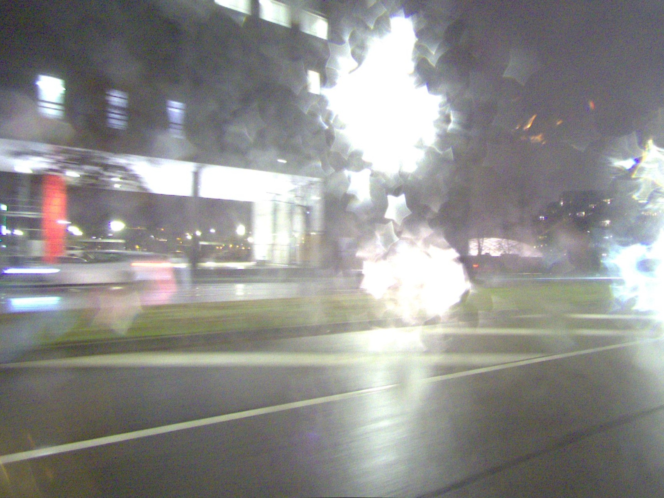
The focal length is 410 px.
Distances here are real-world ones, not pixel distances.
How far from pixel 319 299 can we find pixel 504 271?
31.6 m

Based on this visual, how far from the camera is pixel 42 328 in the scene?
21.4ft

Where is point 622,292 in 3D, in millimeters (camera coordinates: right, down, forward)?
(10037, 1455, 13584)

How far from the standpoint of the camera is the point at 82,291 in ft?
51.2

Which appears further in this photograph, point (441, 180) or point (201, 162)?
point (441, 180)

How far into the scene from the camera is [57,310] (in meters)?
7.93

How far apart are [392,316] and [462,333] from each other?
55.5 inches

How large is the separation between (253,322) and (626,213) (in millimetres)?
50047

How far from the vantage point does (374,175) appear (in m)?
28.6

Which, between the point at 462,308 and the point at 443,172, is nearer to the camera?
the point at 462,308

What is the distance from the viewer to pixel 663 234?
4705 cm

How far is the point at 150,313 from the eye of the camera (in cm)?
784

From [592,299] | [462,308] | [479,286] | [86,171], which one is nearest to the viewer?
[462,308]

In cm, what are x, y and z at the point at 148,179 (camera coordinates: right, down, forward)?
(-889, -322, 2039)

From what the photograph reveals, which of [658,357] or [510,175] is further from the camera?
[510,175]

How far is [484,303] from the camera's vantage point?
986 cm

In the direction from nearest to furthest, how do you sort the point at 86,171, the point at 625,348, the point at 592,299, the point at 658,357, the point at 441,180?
the point at 658,357 → the point at 625,348 → the point at 592,299 → the point at 86,171 → the point at 441,180

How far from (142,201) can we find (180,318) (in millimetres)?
16273

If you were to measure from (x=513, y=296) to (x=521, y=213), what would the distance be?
24820 millimetres

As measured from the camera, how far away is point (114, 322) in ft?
23.0

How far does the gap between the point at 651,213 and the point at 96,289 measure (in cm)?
5800

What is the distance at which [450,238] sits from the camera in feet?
128

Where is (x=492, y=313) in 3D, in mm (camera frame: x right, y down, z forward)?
(3788, 1449, 9423)
